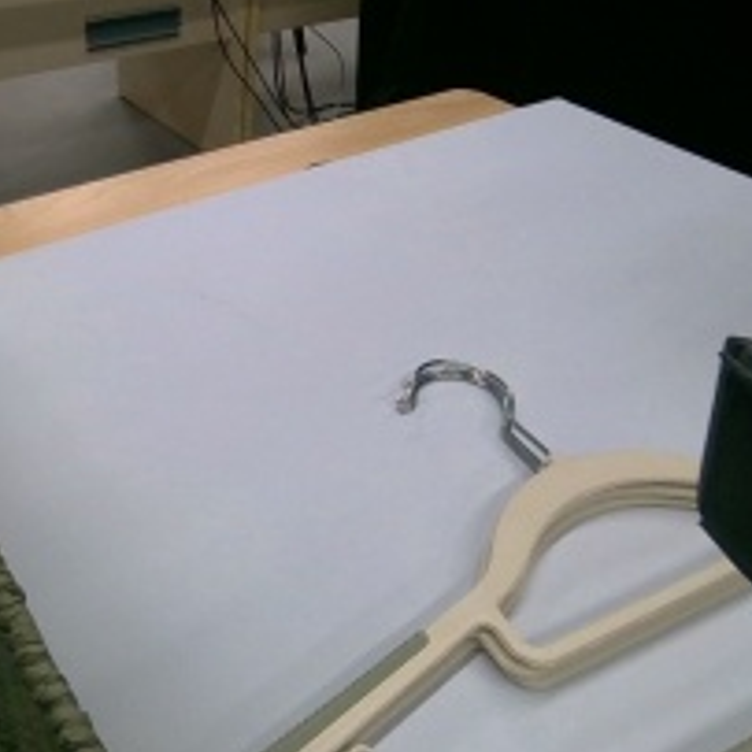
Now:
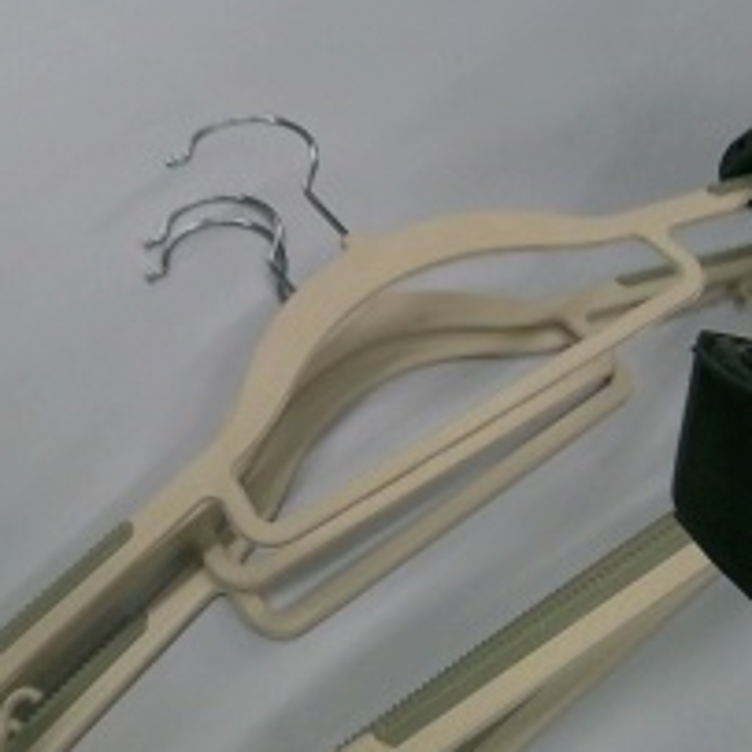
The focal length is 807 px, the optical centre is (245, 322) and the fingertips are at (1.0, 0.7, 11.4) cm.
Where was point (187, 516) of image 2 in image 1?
[467, 633]
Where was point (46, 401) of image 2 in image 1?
[329, 497]
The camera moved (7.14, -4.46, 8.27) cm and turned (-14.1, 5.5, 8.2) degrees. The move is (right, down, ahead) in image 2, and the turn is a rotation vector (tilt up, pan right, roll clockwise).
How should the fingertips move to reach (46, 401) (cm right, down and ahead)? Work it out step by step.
Same point in image 1: (329, 497)
Lens distortion: small
Corrected for the turn = (329, 497) rotated by (14.1, -5.5, -8.2) degrees = (260, 288)
Shift in x = 260 − 46 = 214 px
Pixels from centre = 260 − 245 = 15 px
Depth = (focal length × move right − pixels from centre × move ahead) ÷ shift = (807 × 7.14 − 15 × 8.27) ÷ 214 = (5761.98 − 124.05) ÷ 214 = 5637.93 ÷ 214 = 26.3 cm
Right of the camera = (x − centre x) × depth ÷ focal length = (46 − 245) × 26.3 ÷ 807 = -6.5 cm
Down from the camera = (y − centre y) × depth ÷ focal length = (401 − 322) × 26.3 ÷ 807 = 2.6 cm
From the fingertips = (right, down, depth) − fingertips = (-6.5, 2.6, 26.3) − (1.0, 0.7, 11.4) = (-7.5, 1.9, 14.9) cm
Between the fingers? no
